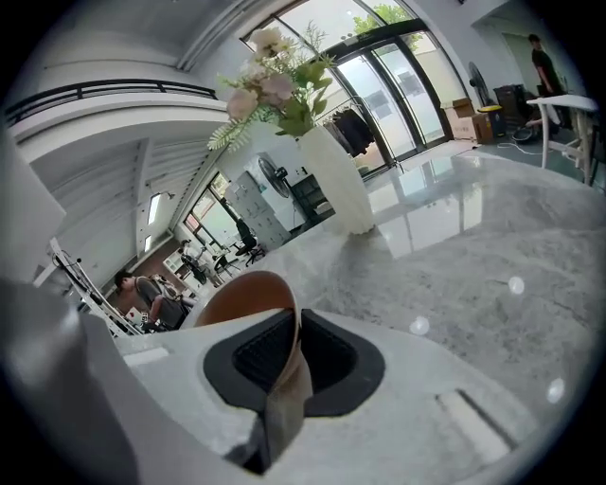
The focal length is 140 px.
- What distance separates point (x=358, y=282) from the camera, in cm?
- 19.7 cm
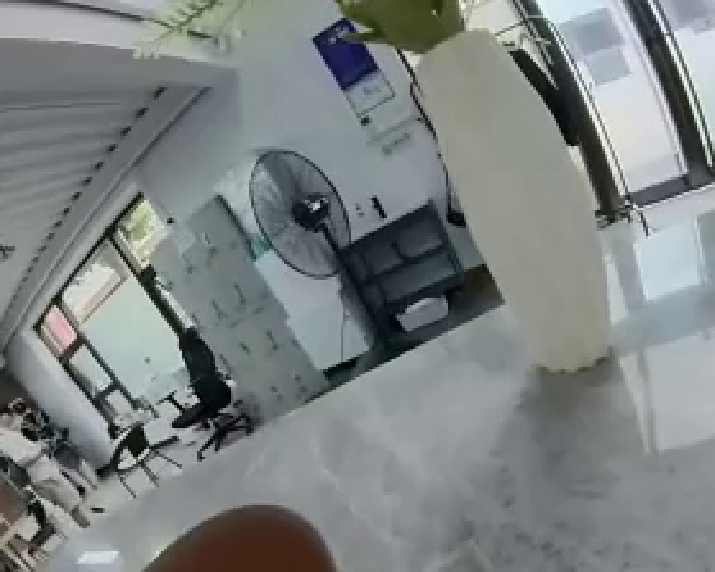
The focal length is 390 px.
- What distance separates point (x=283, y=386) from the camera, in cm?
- 324.6 cm
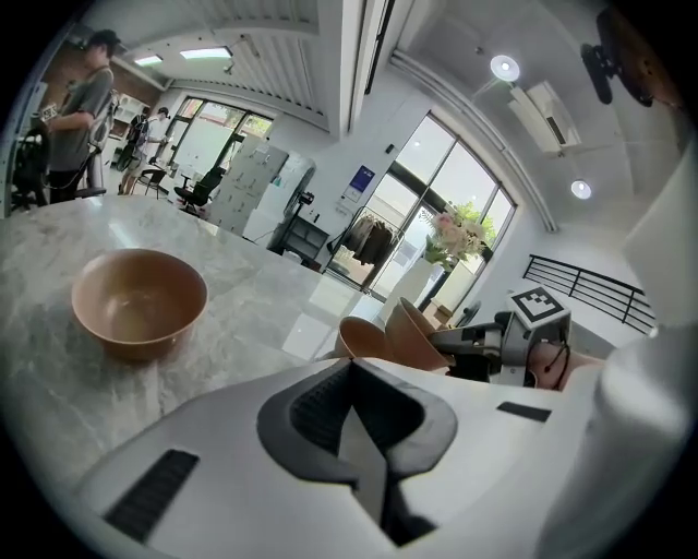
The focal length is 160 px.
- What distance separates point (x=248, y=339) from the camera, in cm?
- 16.9 cm
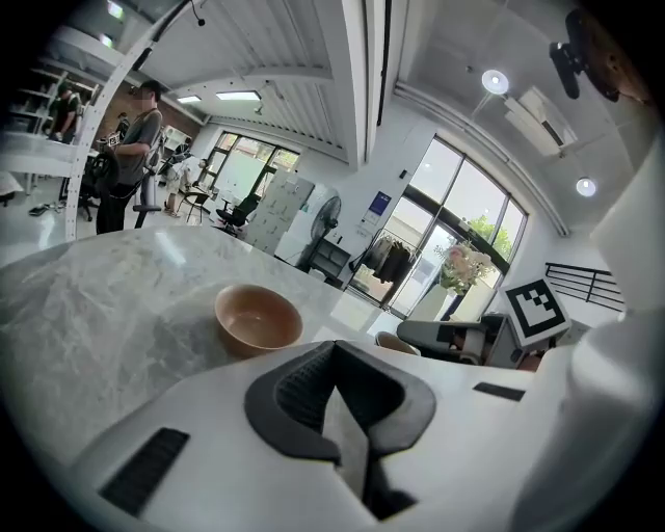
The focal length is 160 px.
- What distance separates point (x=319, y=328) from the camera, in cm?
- 30.7 cm
